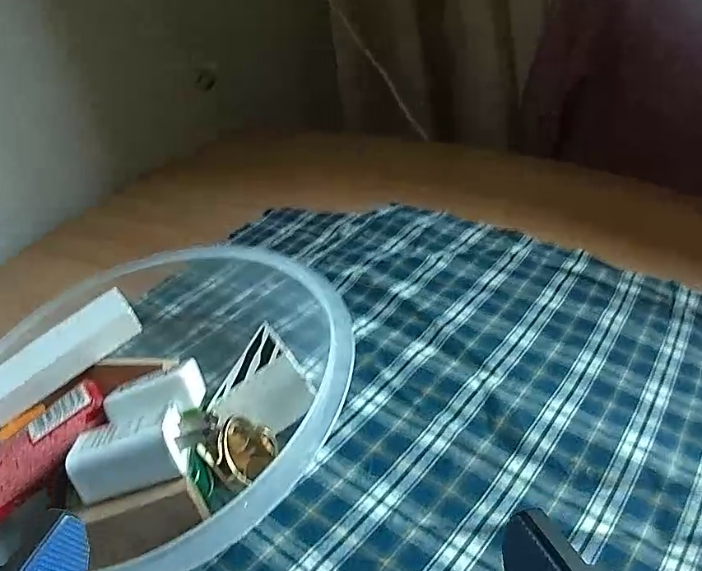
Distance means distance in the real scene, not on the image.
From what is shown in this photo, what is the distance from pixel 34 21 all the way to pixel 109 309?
0.458 metres

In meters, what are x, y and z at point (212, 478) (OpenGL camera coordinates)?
(-0.054, -0.076, -0.184)

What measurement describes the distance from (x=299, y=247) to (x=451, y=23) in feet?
1.522

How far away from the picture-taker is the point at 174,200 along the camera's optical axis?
0.494 m

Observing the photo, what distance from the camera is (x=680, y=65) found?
38.9 cm

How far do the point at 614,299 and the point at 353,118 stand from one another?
583 millimetres

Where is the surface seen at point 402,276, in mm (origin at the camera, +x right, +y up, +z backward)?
(31, 6, -309)

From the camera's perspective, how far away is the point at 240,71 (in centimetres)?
67.4

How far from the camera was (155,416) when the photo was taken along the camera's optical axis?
17.3 centimetres

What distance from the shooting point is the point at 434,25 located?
0.652 meters

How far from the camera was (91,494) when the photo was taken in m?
0.158

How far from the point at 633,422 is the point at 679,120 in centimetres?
37.6

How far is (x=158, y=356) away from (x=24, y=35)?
45.6 centimetres

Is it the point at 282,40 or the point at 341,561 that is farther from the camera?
the point at 282,40

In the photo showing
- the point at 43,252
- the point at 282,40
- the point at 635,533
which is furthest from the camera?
the point at 282,40

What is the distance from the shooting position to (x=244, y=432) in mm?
186

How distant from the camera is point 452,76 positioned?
67.5 centimetres

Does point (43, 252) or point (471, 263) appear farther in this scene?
point (43, 252)

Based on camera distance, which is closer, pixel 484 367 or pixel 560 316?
pixel 484 367

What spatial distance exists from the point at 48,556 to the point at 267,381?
0.418 ft

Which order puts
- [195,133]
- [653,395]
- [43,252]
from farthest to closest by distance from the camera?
[195,133], [43,252], [653,395]

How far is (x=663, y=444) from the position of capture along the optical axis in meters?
0.180

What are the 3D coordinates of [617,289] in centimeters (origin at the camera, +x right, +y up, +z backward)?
(15.7, 0.3, -27.0)
